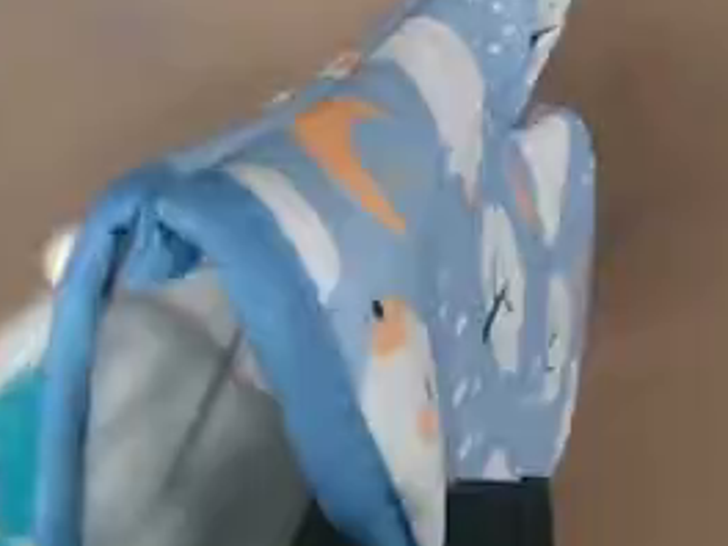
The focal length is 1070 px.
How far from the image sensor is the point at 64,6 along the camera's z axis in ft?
1.411

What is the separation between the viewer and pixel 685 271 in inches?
17.80

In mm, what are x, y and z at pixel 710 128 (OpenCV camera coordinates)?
(144, -60, 429)

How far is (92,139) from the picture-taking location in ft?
1.473

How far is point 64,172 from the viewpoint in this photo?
455 mm

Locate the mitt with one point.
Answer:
(412, 277)

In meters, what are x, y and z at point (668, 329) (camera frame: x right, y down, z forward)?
(0.135, 0.025, 0.462)

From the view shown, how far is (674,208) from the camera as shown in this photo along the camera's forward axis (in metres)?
0.442

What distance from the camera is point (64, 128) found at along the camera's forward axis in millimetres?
448

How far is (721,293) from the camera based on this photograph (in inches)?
17.90

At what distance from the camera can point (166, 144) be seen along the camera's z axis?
1.470ft
